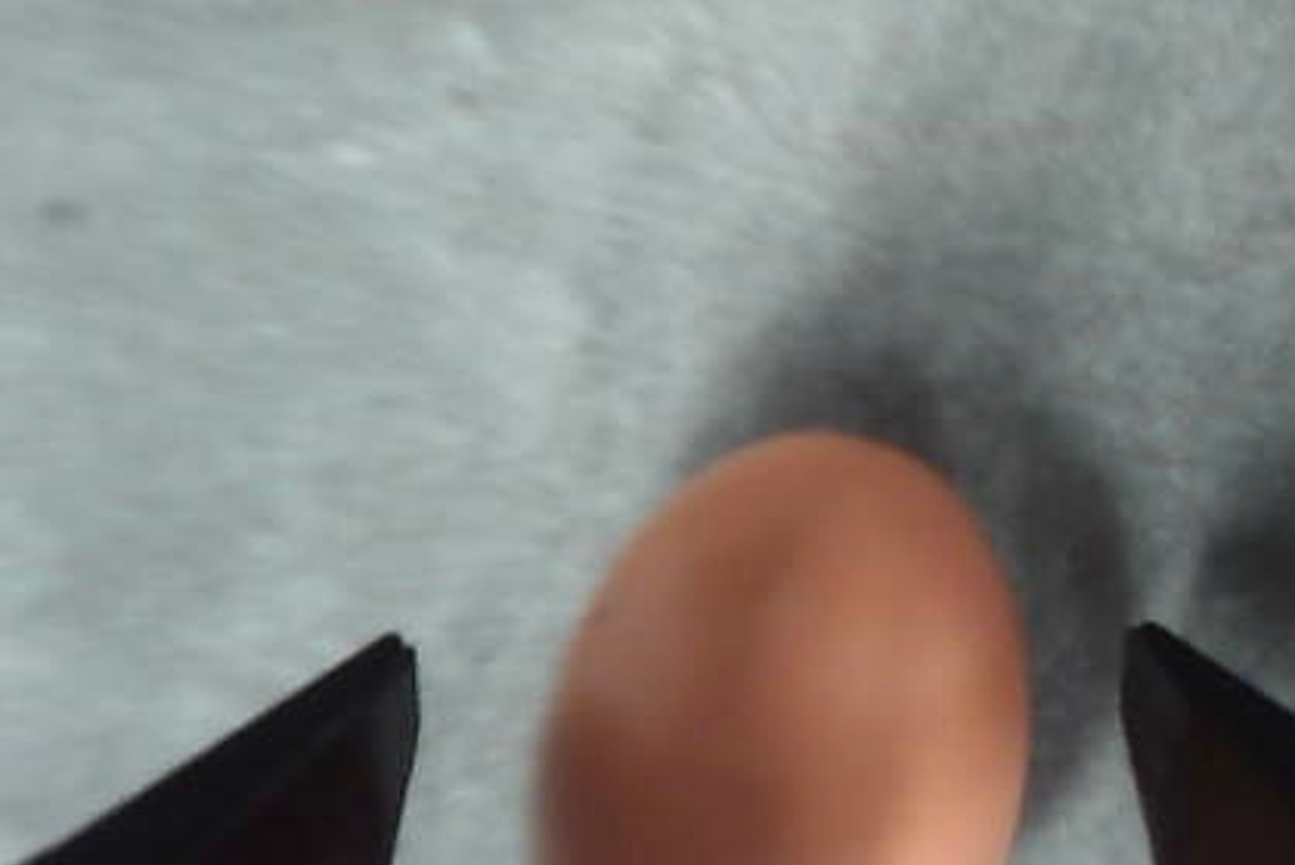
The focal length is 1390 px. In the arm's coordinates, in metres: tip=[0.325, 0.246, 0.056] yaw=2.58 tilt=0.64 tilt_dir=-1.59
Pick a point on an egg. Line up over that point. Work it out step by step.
Egg: at (782, 764)
Going straight down, the gripper lands at: (779, 675)
Offset right in the image ≈ 0.005 m
Offset up in the image ≈ -0.005 m
Image right, in the arm's axes = (cos(yaw), sin(yaw)) = (cos(2.58), sin(2.58)) = (-0.846, 0.533)
Image up, in the arm's axes = (-sin(yaw), cos(yaw)) = (-0.533, -0.846)
Move = offset right × image right + offset up × image up = 0.005 × (-0.846, 0.533) + (-0.005) × (-0.533, -0.846) = (-0.002, 0.007) m
Target = tip + move = (0.325, 0.246) + (-0.002, 0.007) = (0.323, 0.253) m
Distance to move = √((-0.002)² + 0.007²) = 0.007 m
Lined up before moving (within 0.02 m)? 0.007 < 0.02, so yes
